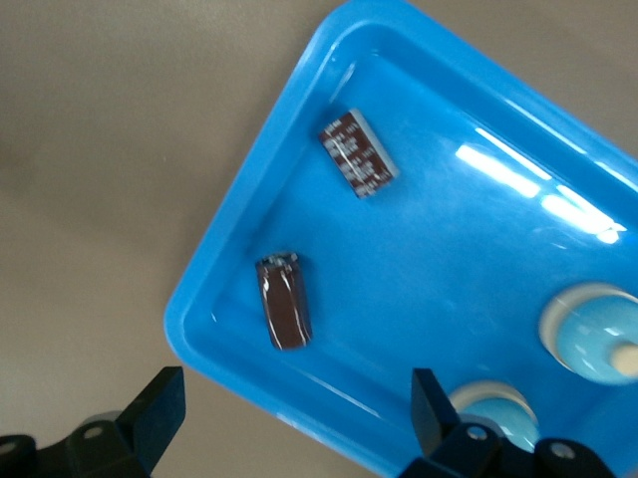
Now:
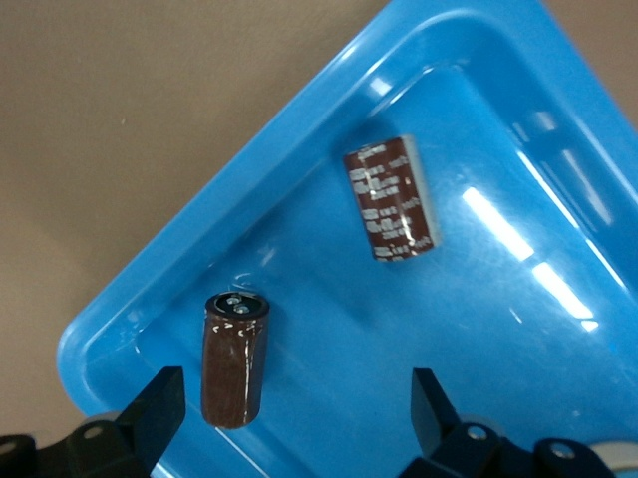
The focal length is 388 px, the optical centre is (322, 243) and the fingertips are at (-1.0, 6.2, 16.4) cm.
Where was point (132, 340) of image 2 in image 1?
[209, 313]
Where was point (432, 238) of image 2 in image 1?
[390, 171]
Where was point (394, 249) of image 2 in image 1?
[367, 186]
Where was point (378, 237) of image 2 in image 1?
[355, 182]
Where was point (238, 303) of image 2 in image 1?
[276, 259]
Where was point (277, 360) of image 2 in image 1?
[316, 297]
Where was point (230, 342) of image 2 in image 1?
[277, 284]
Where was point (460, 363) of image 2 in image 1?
[446, 259]
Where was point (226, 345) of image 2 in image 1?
[275, 287]
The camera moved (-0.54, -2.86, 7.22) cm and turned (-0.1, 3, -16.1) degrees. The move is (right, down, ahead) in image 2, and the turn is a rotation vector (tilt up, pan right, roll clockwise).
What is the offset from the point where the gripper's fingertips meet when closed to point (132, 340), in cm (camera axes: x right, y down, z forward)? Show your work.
Same point in image 1: (209, 313)
Lens distortion: small
Without the rotation = (209, 313) rotated by (0.1, -3, 16.1) degrees = (172, 276)
Parallax in y = 276 - 340 = -64 px
Pixels from centre = 276 - 243 = 33 px
Depth = (focal length * move down - pixels from centre * move ahead) / parallax = (388 * (-2.86) - 33 * 7.22) / (-64) = (-1109.68 - 238.26) / (-64) = -1347.94 / (-64) = 21.1 cm
Right of the camera = (x - centre x) * depth / focal length = (132 - 322) * 21.1 / 388 = -10.3 cm
Down from the camera = (y - centre y) * depth / focal length = (340 - 243) * 21.1 / 388 = 5.3 cm
From the fingertips = (right, down, depth) - fingertips = (-10.3, 5.3, 21.1) - (-1.0, 6.2, 16.4) = (-9.3, -0.9, 4.7) cm
If I closed now, would that point be between the fingertips? no
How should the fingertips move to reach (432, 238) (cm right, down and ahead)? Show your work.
Same point in image 1: (390, 171)
Lens distortion: small
Without the rotation = (390, 171) rotated by (0.1, -3, 16.1) degrees = (387, 190)
Parallax in y = 190 - 238 = -48 px
Pixels from centre = 190 - 243 = -53 px
Depth = (focal length * move down - pixels from centre * move ahead) / parallax = (388 * (-2.86) - (-53) * 7.22) / (-48) = (-1109.68 - (-382.66)) / (-48) = -727.02 / (-48) = 15.1 cm
Right of the camera = (x - centre x) * depth / focal length = (432 - 322) * 15.1 / 388 = 4.3 cm
Down from the camera = (y - centre y) * depth / focal length = (238 - 243) * 15.1 / 388 = -0.2 cm
From the fingertips = (right, down, depth) - fingertips = (4.3, -0.2, 15.1) - (-1.0, 6.2, 16.4) = (5.3, -6.4, -1.3) cm
If I closed now, would that point be between the fingertips? no
